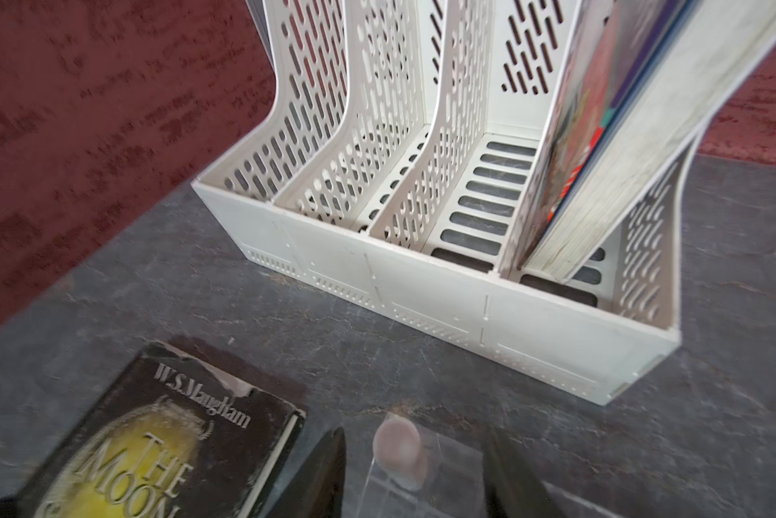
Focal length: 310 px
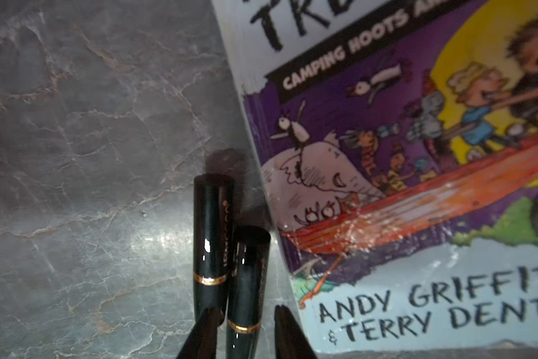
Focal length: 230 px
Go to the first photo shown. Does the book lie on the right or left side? Left.
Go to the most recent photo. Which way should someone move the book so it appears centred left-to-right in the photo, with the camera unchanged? Left.
